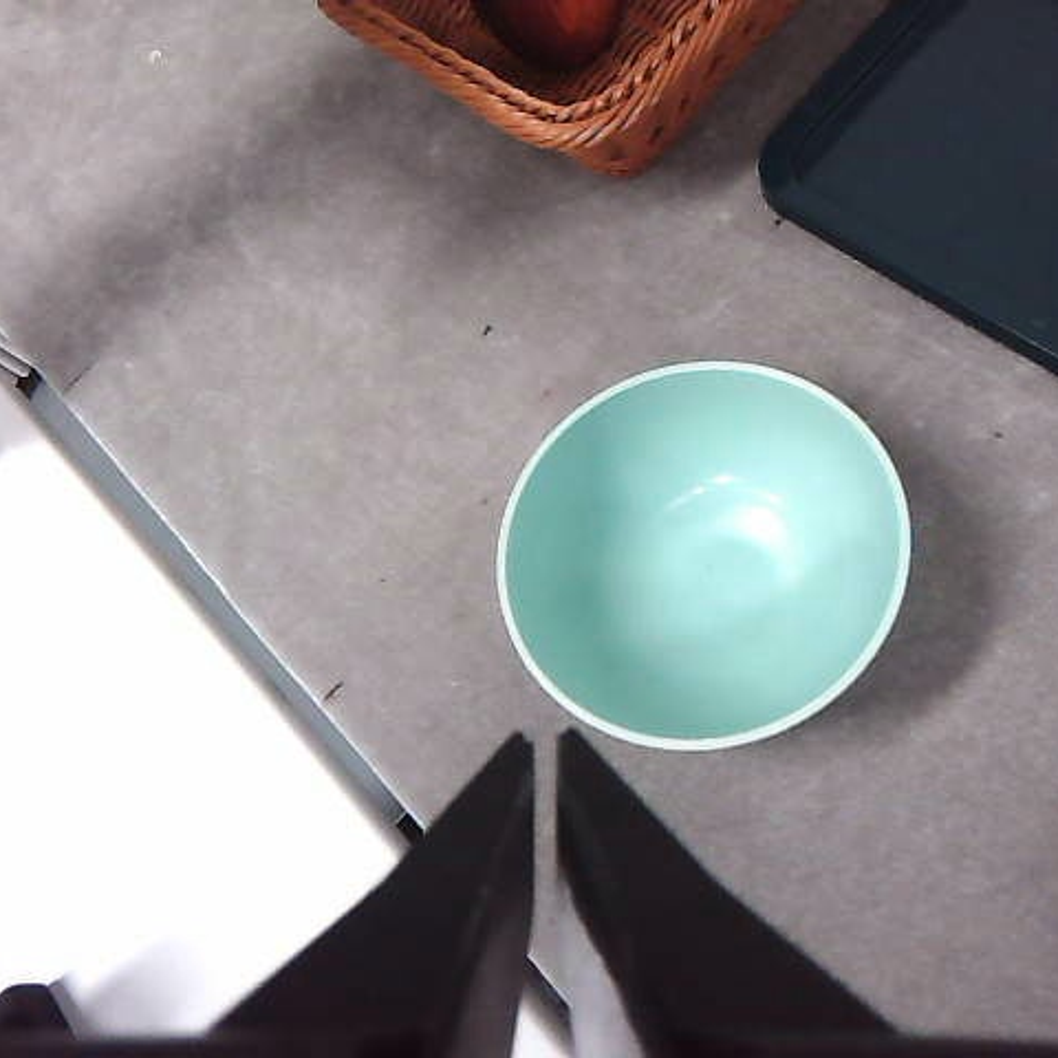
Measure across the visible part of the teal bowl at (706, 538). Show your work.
True span ≈ 12.3 cm
Edge pixels: (499, 555), (909, 555)
Span in the image = 909 - 499 = 410 px
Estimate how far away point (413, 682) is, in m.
0.364
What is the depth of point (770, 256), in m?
0.379
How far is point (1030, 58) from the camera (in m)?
0.369
